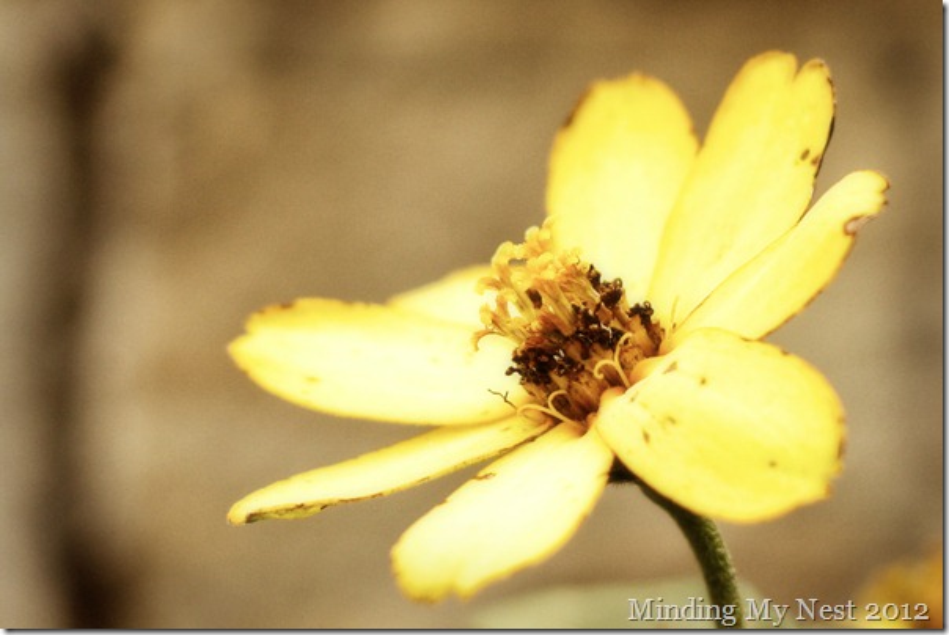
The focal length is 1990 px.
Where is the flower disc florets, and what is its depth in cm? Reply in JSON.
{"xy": [564, 326], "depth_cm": 13.8}
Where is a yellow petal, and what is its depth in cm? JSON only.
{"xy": [382, 470], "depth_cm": 12.5}
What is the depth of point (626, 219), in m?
0.147
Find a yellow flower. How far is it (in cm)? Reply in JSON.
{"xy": [596, 335], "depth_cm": 13.5}
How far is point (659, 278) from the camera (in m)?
0.139
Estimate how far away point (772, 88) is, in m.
0.132
